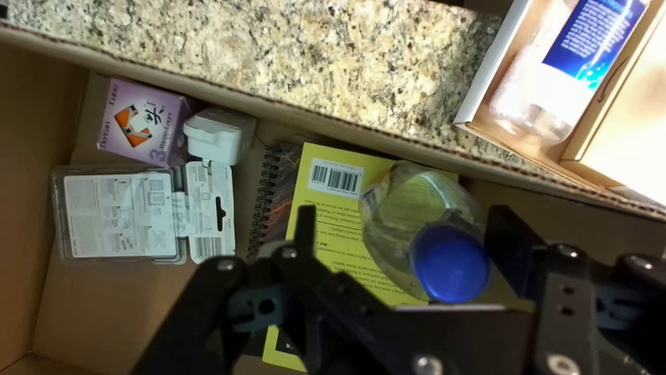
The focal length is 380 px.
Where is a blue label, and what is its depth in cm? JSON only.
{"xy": [602, 21], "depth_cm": 29.0}
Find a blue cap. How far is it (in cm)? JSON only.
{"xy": [449, 259], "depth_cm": 15.7}
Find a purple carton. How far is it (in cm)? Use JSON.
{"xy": [146, 112], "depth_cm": 31.4}
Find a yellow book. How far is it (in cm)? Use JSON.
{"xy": [338, 172], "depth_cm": 33.4}
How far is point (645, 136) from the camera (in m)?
0.339
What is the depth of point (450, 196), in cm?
22.0
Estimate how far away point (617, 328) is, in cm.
11.6
